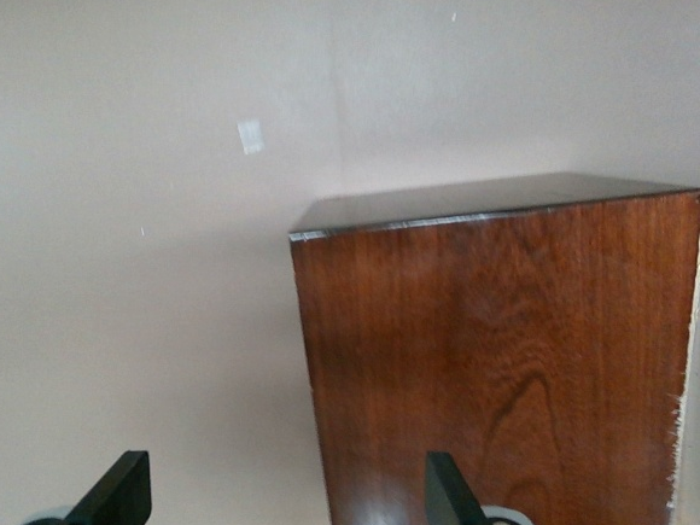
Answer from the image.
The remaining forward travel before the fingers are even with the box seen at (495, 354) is 6.1 inches.
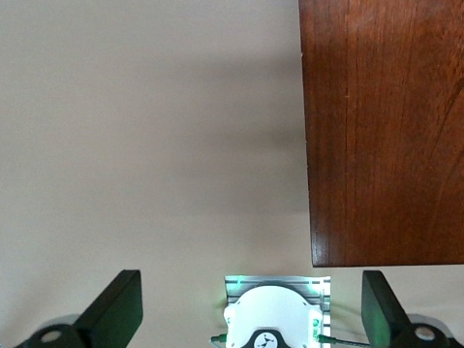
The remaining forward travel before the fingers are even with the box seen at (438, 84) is 6.1 inches.
